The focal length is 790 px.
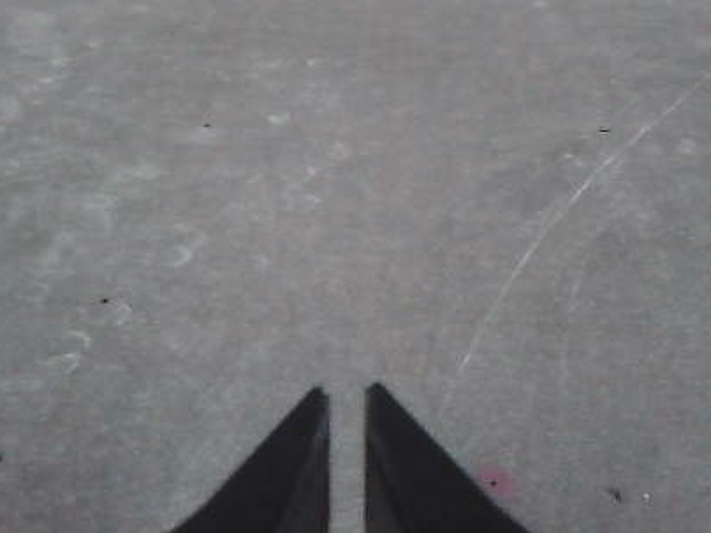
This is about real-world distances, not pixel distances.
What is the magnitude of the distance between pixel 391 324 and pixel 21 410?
5.44 inches

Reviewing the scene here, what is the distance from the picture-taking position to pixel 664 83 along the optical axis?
510 millimetres

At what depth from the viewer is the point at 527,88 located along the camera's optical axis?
50.1 centimetres

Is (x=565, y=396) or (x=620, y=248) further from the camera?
(x=620, y=248)

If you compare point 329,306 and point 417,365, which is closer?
point 417,365

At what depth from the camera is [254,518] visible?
0.278 ft

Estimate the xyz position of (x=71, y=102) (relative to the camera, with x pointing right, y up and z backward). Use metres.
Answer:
(-0.171, 0.099, -0.471)

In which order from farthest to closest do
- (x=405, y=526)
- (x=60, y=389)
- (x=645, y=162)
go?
(x=645, y=162)
(x=60, y=389)
(x=405, y=526)

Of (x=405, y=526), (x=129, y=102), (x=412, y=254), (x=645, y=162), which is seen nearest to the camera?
(x=405, y=526)

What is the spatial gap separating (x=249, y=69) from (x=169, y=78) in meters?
0.052

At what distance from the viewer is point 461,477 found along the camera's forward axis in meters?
0.094

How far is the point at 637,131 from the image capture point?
0.456m

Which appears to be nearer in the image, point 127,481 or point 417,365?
point 127,481

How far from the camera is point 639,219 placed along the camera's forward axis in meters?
0.382

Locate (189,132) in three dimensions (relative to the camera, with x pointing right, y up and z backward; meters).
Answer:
(-0.094, 0.076, -0.443)

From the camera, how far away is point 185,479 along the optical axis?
0.256m

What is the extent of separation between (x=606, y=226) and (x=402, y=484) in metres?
0.310

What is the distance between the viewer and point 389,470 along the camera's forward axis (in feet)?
0.313

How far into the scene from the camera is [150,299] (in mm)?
326

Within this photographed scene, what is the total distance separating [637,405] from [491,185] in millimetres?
153

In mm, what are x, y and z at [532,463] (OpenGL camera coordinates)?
(57, -64, -263)

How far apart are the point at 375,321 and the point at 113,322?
104 millimetres

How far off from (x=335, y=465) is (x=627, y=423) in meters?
0.102
